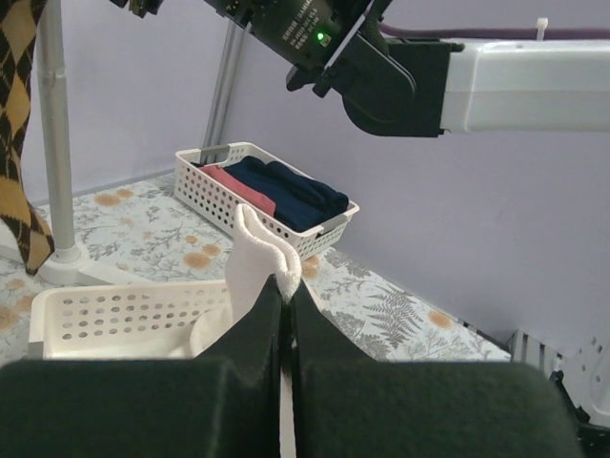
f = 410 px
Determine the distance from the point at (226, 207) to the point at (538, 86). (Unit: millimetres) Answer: 511 mm
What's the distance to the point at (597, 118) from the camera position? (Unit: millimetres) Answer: 266 mm
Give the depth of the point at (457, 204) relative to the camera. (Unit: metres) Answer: 0.74 m
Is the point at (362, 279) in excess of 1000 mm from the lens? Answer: No
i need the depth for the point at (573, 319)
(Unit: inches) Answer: 28 in
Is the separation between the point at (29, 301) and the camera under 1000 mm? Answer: Yes
